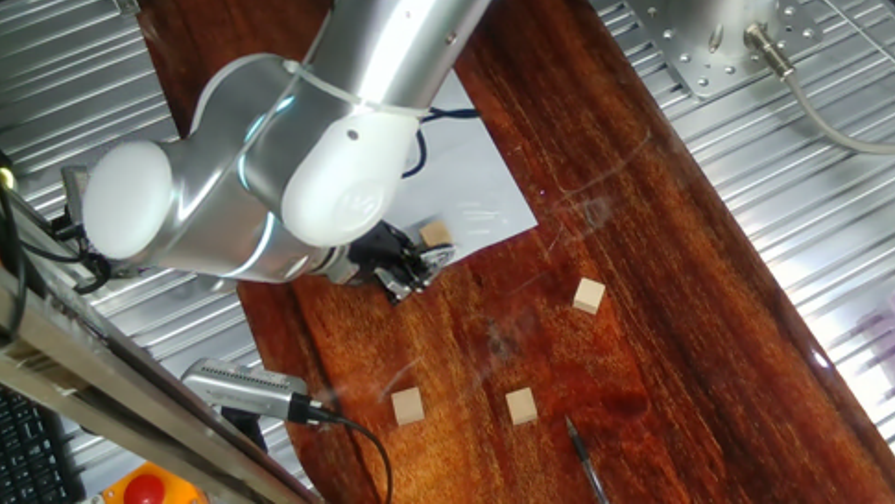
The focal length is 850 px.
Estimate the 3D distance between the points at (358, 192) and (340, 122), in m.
0.056
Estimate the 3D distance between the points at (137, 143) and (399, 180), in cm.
20.3
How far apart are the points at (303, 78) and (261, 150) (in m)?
0.077
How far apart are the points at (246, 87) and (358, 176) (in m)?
0.125
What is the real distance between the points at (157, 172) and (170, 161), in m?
0.013
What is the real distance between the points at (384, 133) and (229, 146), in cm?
12.5
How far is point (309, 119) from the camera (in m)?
0.622
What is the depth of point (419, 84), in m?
0.623
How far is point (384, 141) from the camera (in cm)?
62.7
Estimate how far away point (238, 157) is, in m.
0.649
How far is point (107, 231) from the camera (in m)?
0.630
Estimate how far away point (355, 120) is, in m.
0.611
